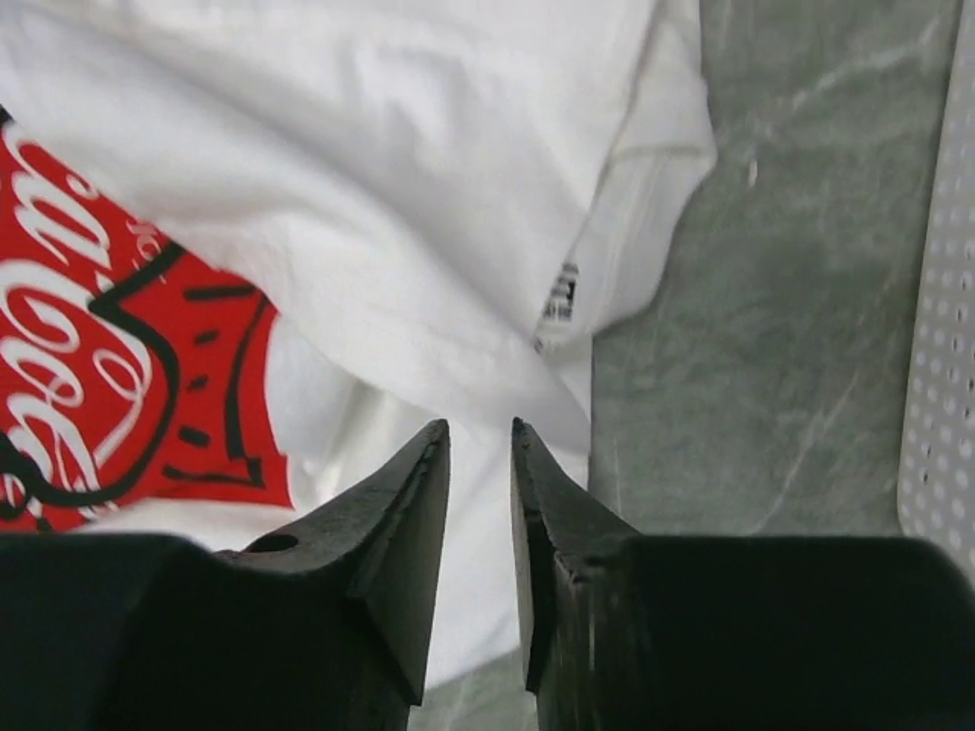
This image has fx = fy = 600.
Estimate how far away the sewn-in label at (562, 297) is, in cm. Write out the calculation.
True size ≈ 2.6 cm
Opposite edges: (554, 322), (574, 263)
Apparent size = √((574 − 554)² + (322 − 263)²) = 62 px
Distance = focal length × true size / apparent size = 600 × 2.6 / 62 = 25.2 cm
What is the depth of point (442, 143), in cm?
23.6
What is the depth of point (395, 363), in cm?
20.6
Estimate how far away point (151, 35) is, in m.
0.23
